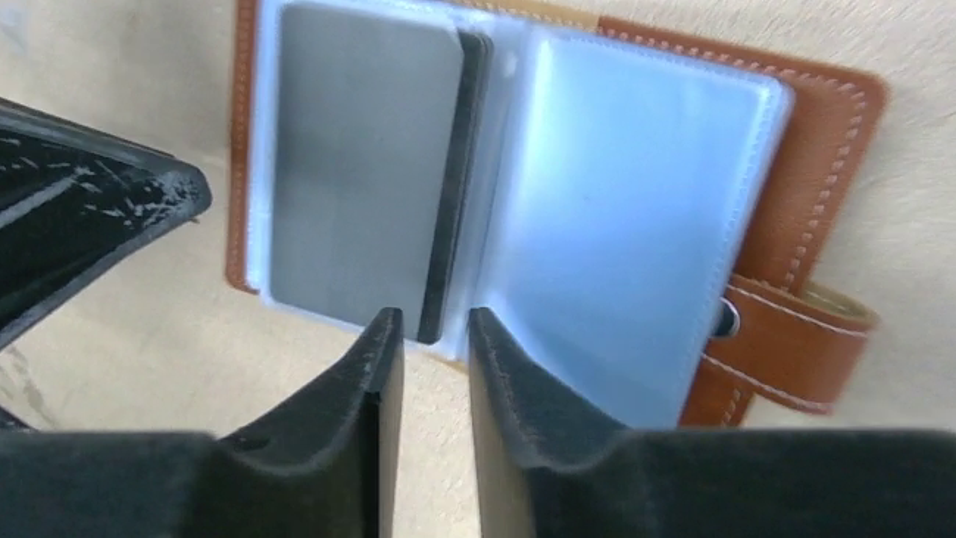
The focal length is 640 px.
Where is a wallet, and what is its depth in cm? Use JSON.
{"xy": [569, 169], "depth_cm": 14.3}
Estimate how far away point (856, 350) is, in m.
0.12
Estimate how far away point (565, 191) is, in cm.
14.5
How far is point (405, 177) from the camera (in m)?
0.17
